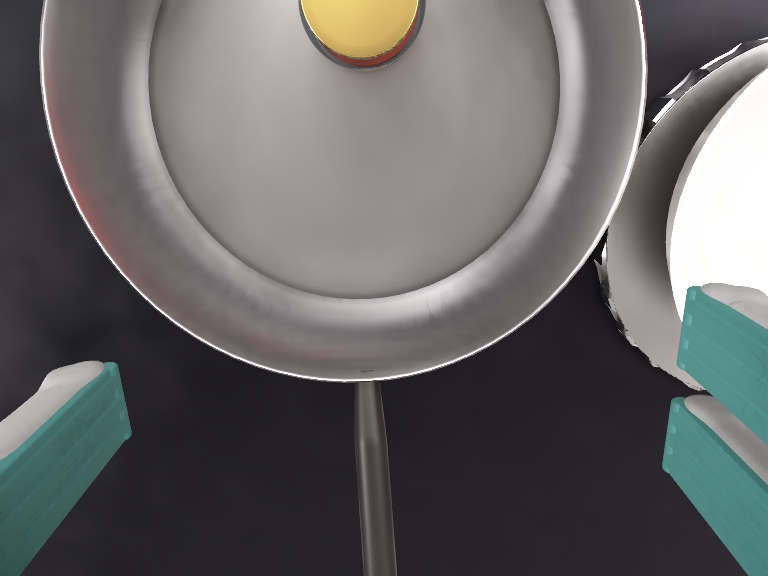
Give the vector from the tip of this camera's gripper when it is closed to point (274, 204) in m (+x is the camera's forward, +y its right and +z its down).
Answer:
(0.283, -0.081, -0.081)

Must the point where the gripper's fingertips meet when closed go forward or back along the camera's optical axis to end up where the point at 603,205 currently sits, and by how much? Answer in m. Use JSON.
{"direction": "forward", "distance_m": 0.186}

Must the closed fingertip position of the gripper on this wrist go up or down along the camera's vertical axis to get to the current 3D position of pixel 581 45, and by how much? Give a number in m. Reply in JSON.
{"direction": "up", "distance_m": 0.165}

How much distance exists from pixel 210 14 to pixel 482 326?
10.30 inches

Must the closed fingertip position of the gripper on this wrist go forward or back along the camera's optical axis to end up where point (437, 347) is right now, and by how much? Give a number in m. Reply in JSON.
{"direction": "forward", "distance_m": 0.224}

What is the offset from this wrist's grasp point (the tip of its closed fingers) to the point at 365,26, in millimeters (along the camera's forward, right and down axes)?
(162, -12, -153)

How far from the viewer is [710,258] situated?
39.1 cm

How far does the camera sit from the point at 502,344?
1.488 feet

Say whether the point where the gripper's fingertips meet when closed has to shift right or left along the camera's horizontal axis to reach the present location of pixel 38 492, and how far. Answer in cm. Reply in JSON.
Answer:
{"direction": "left", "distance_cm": 6.1}

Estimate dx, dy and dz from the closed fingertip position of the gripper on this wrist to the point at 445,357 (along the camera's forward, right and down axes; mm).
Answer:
(211, 33, 18)

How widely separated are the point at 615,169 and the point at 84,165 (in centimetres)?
28.6

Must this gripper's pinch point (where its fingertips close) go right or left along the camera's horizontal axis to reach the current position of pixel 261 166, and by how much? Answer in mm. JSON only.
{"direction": "left", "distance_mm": 88}

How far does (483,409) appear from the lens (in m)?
0.473

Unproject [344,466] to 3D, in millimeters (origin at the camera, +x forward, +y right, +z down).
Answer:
(491, -33, 151)

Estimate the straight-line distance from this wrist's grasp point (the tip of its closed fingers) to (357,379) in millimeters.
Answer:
214

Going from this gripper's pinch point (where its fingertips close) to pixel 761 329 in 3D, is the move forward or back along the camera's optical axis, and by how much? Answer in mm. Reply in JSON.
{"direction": "back", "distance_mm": 30}

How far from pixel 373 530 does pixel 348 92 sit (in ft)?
0.918

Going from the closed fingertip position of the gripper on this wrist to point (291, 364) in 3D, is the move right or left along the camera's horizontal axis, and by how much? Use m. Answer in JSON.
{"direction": "left", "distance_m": 0.058}

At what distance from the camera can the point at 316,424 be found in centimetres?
47.8

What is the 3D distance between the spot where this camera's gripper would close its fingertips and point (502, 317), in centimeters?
22.5
